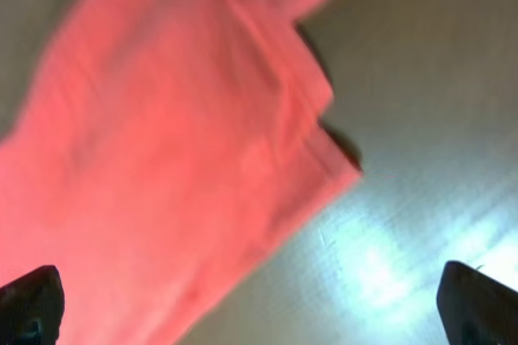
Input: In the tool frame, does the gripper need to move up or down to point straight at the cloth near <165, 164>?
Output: down
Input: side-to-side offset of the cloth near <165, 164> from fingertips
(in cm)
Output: left 5.4 cm
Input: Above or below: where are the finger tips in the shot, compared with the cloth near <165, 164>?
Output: below
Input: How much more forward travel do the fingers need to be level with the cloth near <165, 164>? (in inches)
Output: 5.9 in
